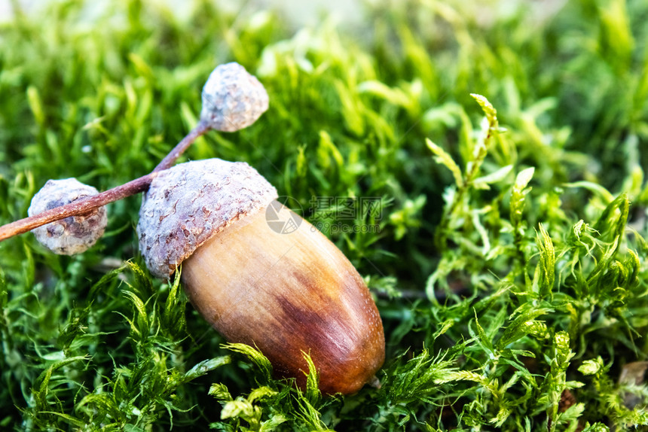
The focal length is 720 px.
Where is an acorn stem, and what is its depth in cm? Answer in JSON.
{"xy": [182, 146], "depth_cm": 7.9}
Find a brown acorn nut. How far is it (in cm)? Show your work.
Location: (261, 274)
Edge pixels: (155, 179), (374, 373)
Apparent span = √((374 − 155)² + (373 − 179)²) = 293 px
Physical span ≈ 2.9 cm
Distance = focal length × physical span ÷ apparent span = 720 × 2.9 ÷ 293 = 7.1 cm
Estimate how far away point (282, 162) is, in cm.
9.5
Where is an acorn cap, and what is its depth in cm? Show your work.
Location: (196, 208)
Edge pixels: (140, 245), (255, 170)
Apparent span = √((255 − 140)² + (245 − 170)²) = 137 px
Physical span ≈ 1.4 cm
Distance = focal length × physical span ÷ apparent span = 720 × 1.4 ÷ 137 = 7.4 cm
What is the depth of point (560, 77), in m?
0.113
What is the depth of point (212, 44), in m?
0.116
